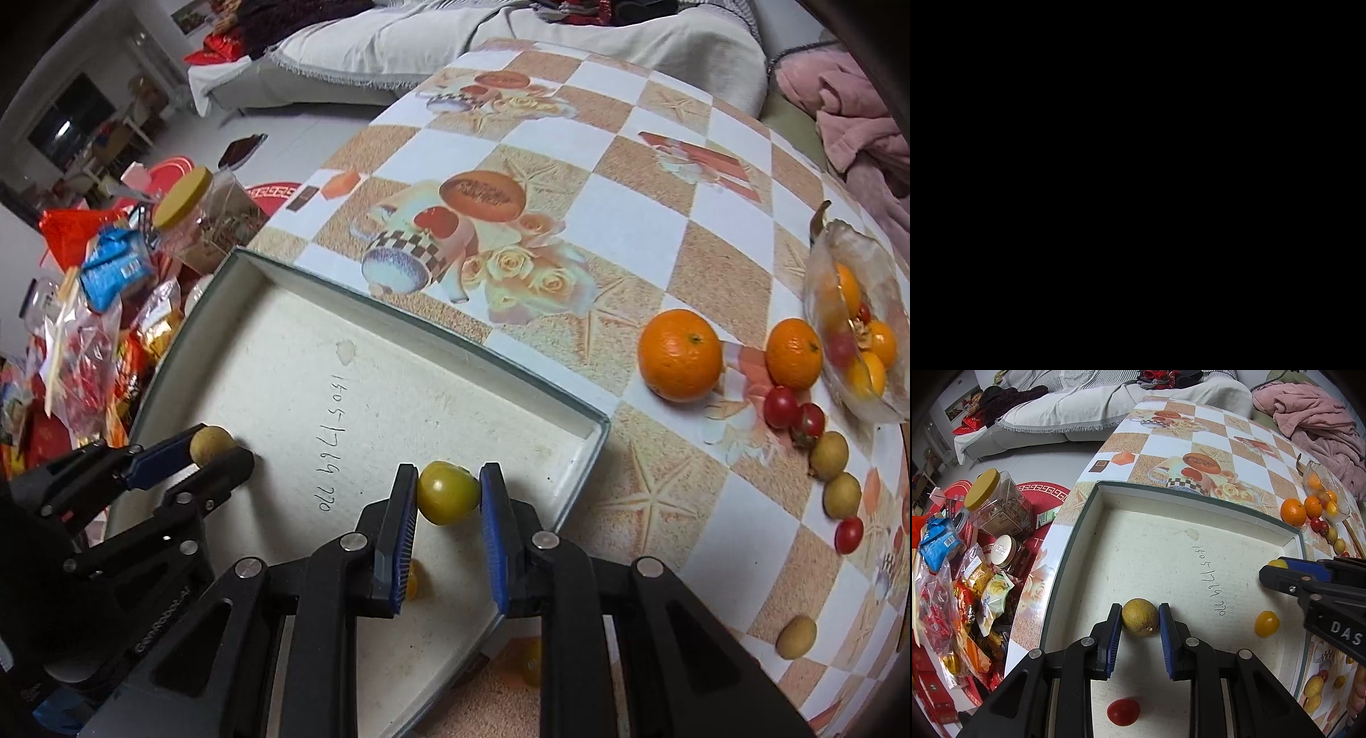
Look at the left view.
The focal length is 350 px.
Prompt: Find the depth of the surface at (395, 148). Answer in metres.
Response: ~0.214 m

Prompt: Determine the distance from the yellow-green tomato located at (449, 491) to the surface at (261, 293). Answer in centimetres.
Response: ~16.9 cm

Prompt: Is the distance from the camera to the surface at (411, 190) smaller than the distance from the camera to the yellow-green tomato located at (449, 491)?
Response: no

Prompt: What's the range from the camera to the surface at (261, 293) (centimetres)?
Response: ~19.1 cm

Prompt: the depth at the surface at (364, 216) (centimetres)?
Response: ~19.6 cm

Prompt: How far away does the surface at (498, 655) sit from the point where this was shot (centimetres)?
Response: ~11.8 cm

